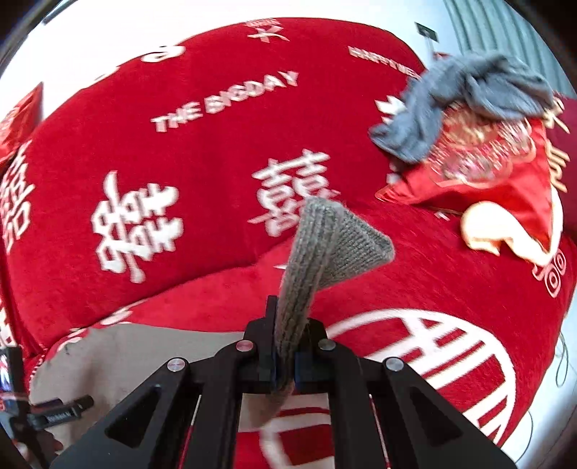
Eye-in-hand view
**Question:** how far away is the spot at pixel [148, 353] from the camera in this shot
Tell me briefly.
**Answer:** I'd estimate 25.5 cm.

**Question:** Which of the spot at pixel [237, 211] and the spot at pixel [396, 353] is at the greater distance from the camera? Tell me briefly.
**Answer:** The spot at pixel [237, 211] sits farther back.

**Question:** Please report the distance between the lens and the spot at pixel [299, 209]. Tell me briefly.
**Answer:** Somewhere near 44.0 cm.

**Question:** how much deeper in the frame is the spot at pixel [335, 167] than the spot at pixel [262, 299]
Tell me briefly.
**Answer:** The spot at pixel [335, 167] is farther by 6.8 cm.

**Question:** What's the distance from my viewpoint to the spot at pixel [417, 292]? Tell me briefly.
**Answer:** About 24.3 cm.

